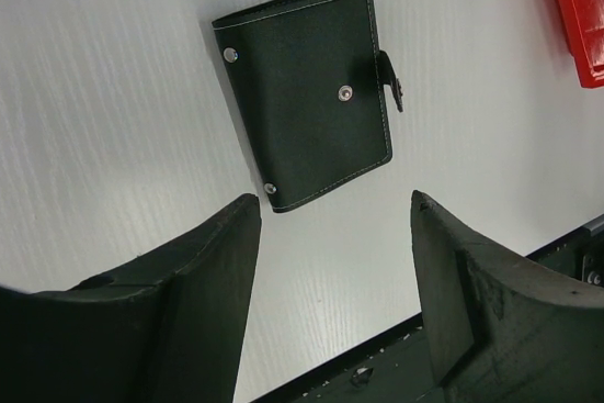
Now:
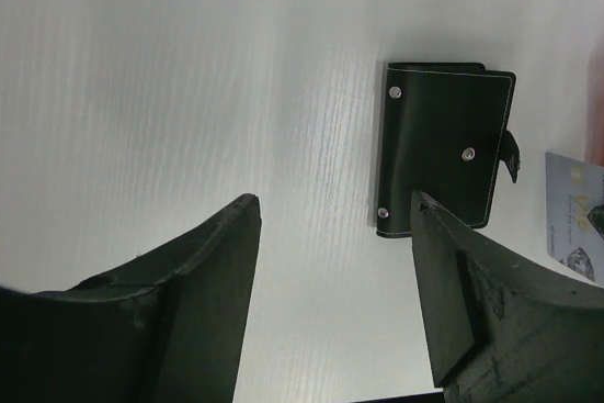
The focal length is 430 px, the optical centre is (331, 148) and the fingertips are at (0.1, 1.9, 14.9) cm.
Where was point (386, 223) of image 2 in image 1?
[279, 198]
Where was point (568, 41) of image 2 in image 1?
out of view
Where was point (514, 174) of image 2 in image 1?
[399, 101]
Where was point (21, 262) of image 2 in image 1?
out of view
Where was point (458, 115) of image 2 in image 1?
[318, 55]
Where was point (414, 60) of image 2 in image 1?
[243, 7]
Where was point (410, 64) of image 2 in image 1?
[238, 14]
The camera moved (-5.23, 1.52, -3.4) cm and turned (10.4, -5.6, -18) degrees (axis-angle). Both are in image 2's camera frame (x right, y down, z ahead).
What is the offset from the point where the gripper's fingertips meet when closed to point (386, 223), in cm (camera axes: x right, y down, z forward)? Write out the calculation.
Match in image 1: (279, 198)
Lens distortion: small
With the camera's turn undone = (279, 198) rotated by (-10.4, 5.6, 18) degrees = (294, 265)
Disparity in x = 294 − 386 = -92 px
Pixels from centre = 294 − 331 = -37 px
Depth = (focal length × move right − pixels from centre × move ahead) / disparity = (430 × (-5.23) − (-37) × (-3.4)) / (-92) = (-2248.9 − 125.8) / (-92) = -2374.7 / (-92) = 25.8 cm
Right of the camera = (x − centre x) × depth / focal length = (386 − 331) × 25.8 / 430 = 3.3 cm
Down from the camera = (y − centre y) × depth / focal length = (223 − 148) × 25.8 / 430 = 4.5 cm
From the fingertips = (right, down, depth) − fingertips = (3.3, 4.5, 25.8) − (0.1, 1.9, 14.9) = (3.2, 2.6, 10.9) cm
If I closed now, would that point be between the fingertips? no
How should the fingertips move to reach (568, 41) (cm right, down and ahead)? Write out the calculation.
Match in image 1: out of view, so can't triangulate
Estimated depth ≈ 28.9 cm
Right of the camera ≈ 16.1 cm
Down from the camera ≈ -7.3 cm
From the fingertips = (right, down, depth) − fingertips = (16.1, -7.3, 28.9) − (0.1, 1.9, 14.9) = (16.0, -9.2, 14.0) cm
If I closed now, would that point be between the fingertips? no
